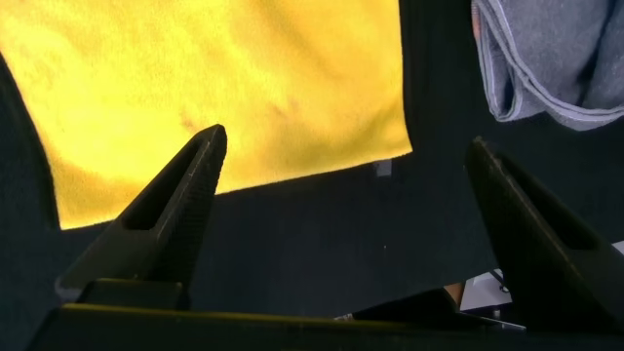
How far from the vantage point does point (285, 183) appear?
11.10 inches

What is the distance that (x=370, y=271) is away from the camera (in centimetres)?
33.9

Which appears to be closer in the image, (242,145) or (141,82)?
(141,82)

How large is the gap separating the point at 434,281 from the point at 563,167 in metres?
0.192

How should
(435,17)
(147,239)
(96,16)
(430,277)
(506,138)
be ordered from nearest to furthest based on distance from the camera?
(147,239) → (96,16) → (435,17) → (506,138) → (430,277)

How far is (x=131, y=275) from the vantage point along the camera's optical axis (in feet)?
0.239

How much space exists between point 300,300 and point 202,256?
4.54 inches

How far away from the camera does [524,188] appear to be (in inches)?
4.24

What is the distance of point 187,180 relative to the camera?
0.339 ft

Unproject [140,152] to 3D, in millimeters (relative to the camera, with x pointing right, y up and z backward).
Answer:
(-124, 16, -235)

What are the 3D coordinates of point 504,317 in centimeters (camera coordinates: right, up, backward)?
(31.0, -22.4, -48.7)

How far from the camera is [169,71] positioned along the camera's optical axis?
22.1 cm

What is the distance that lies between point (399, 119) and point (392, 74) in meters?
0.039

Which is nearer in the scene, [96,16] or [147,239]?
[147,239]

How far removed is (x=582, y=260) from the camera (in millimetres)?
83

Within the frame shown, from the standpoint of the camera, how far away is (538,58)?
0.926 ft

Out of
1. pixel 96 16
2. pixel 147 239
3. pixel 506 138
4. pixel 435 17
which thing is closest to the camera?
pixel 147 239

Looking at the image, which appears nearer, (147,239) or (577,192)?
(147,239)

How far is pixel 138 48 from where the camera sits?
21.1 cm

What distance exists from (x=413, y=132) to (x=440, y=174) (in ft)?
0.186

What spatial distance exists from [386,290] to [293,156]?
7.78 inches

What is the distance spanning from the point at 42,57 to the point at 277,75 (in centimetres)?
15.3

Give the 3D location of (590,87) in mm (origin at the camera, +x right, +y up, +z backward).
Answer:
(272, 83, -299)
